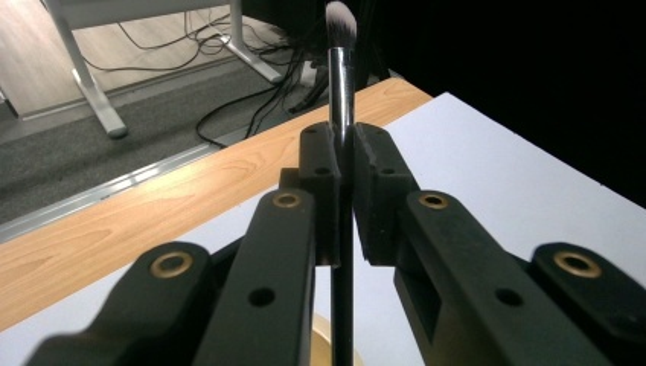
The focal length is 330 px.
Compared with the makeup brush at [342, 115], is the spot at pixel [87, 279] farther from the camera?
yes
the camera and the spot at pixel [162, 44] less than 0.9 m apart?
no
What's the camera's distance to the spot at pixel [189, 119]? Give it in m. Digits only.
1.433
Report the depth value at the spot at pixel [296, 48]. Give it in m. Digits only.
1.901
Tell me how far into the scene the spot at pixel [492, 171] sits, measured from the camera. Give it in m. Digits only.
0.421
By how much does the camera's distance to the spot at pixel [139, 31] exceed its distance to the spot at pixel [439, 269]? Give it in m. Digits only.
1.831
